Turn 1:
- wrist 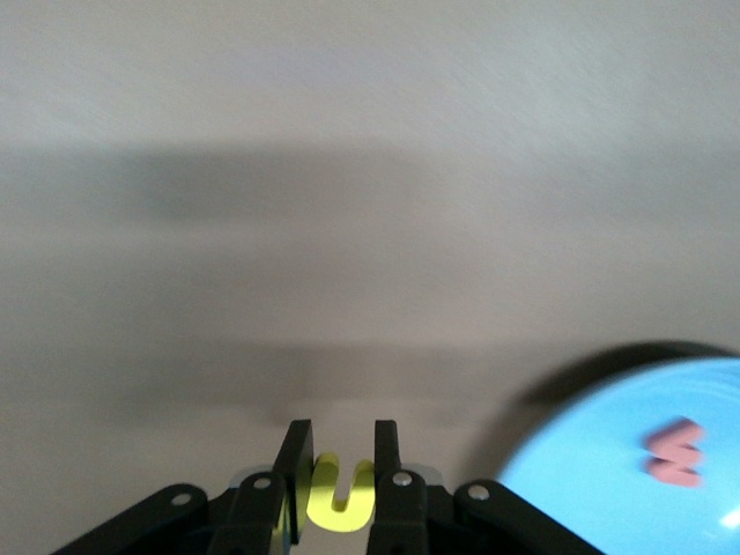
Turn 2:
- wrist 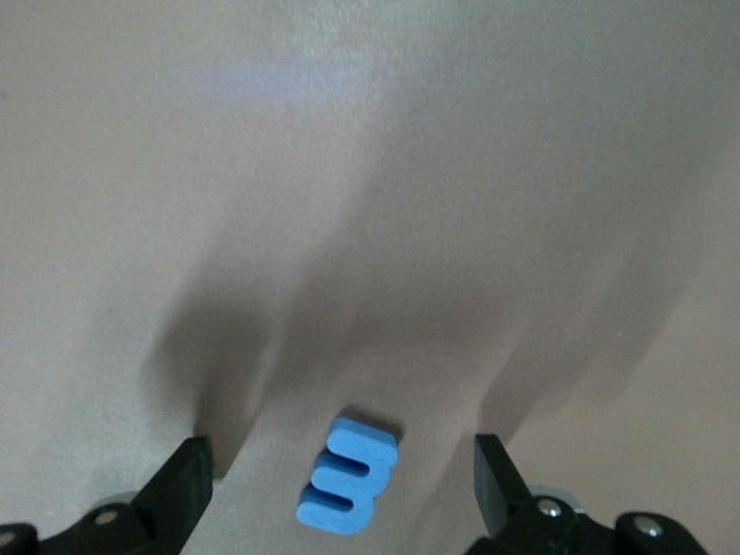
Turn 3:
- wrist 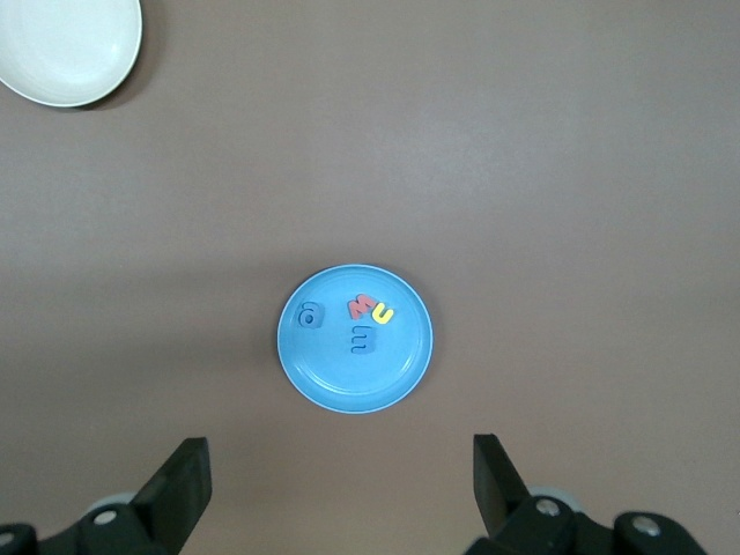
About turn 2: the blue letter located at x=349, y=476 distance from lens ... 15 centimetres.
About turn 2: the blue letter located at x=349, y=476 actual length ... 4 centimetres.
